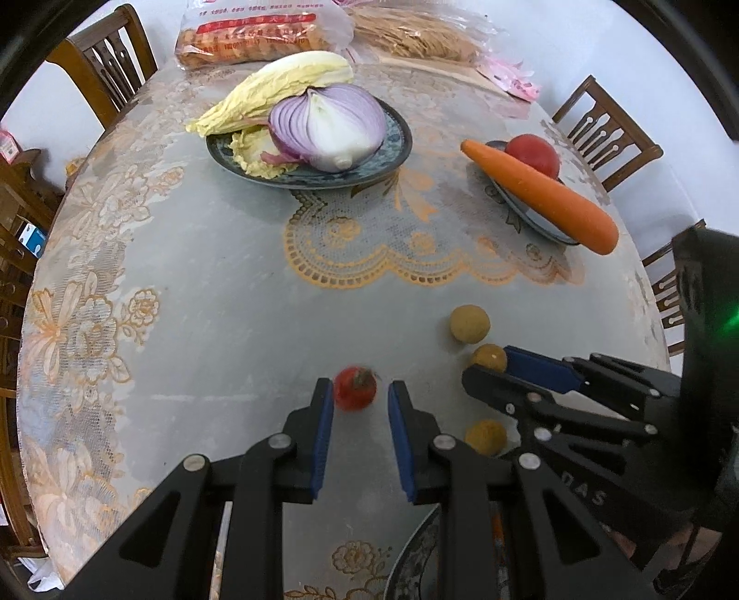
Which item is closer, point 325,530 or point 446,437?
point 446,437

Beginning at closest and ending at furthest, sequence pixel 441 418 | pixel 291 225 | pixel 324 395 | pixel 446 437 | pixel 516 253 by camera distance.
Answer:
pixel 446 437 → pixel 324 395 → pixel 441 418 → pixel 291 225 → pixel 516 253

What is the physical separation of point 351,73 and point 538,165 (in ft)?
0.66

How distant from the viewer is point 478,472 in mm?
63

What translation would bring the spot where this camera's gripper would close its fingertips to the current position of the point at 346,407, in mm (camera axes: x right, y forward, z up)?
(-6, 15, -15)

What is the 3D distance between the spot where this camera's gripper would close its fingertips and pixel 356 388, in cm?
0.6

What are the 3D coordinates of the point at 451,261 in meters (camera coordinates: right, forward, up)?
(0.068, 0.195, 0.039)

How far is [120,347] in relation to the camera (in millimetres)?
131

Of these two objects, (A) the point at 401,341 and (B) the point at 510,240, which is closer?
(A) the point at 401,341

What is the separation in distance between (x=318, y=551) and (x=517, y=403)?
0.13 meters

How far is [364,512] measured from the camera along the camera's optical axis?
12.9 cm

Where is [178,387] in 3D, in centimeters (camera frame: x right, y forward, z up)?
(-10.1, 13.3, -4.1)

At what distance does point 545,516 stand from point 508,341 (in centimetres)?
15.6

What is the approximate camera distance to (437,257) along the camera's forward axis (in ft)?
0.64

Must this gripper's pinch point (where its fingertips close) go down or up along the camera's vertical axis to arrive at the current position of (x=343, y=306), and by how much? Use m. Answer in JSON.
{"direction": "up", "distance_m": 0.040}

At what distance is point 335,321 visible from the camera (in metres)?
0.16

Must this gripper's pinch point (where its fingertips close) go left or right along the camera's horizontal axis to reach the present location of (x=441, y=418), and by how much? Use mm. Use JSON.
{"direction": "right", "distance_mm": 50}

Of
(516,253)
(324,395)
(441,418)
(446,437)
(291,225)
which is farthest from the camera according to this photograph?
(516,253)

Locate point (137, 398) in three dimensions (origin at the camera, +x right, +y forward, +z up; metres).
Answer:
(-0.129, 0.124, -0.049)

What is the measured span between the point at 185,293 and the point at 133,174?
0.15 metres

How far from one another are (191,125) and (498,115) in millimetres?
429

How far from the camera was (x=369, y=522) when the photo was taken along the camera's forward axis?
5.01 inches

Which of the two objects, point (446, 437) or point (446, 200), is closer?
point (446, 437)

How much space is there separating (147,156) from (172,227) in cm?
11.5

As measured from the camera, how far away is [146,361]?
0.435ft

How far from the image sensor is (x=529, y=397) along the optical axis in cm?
10.6

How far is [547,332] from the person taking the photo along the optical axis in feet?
0.63
